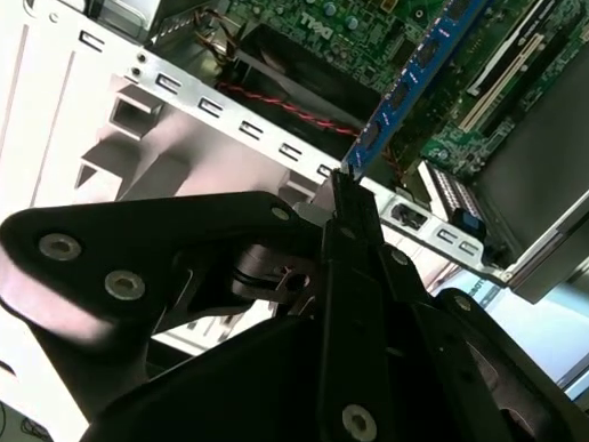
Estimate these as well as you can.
**Question:** Where along the depth axis is the spot at pixel (206,371), counting from the camera (cm)? Roughly is fine.
**Answer:** 7 cm

**Question:** How far does the spot at pixel (72,14) lie from the point of view of this shot (cm)? Roughly is fine.
**Answer:** 21 cm

**Question:** Could you check if the spot at pixel (323,440) is closer to the camera than 10 cm? Write 1 for yes and 0 for no.
**Answer:** 1

**Question:** The spot at pixel (136,69) and the spot at pixel (206,371): distance (cm)? Roughly is fine.
**Answer:** 18 cm

**Question:** In the actual world, the spot at pixel (219,145) is how far from the spot at pixel (339,95) (cm)? Roughly is fine.
**Answer:** 18 cm

**Question:** Tell me how far into the scene the spot at pixel (339,95) sits, measured from the camera. (Unit: cm) Roughly is fine.
**Answer:** 26 cm

**Question:** What's the distance from my viewpoint to the spot at pixel (46,104) (cm)? Roughly is fine.
**Answer:** 41 cm

**Question:** Q: distance between the spot at pixel (323,440) and the spot at pixel (72,14) (cm)? Roughly is fine.
**Answer:** 22 cm

